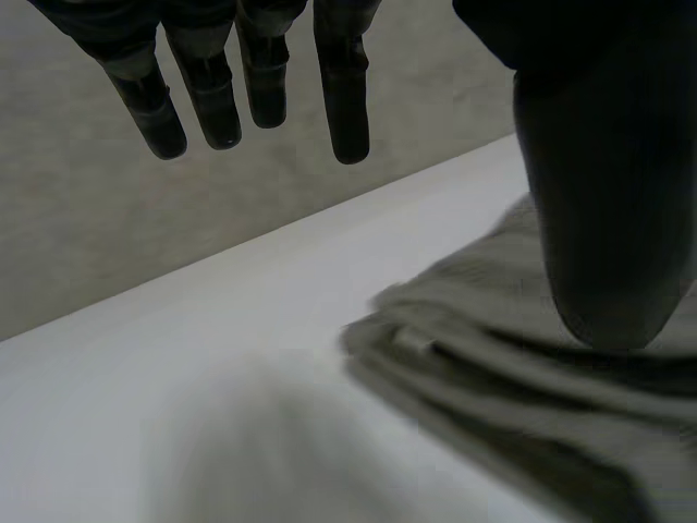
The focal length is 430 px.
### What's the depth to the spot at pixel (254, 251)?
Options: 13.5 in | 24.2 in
24.2 in

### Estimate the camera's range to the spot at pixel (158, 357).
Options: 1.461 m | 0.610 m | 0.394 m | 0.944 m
0.394 m

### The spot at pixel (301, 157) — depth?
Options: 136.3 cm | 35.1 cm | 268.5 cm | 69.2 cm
69.2 cm

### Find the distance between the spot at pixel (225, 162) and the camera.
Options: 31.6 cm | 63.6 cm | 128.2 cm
63.6 cm

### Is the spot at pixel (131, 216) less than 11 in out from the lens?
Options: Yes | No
No

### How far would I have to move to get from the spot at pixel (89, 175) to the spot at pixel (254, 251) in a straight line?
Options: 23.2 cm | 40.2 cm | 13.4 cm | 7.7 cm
23.2 cm

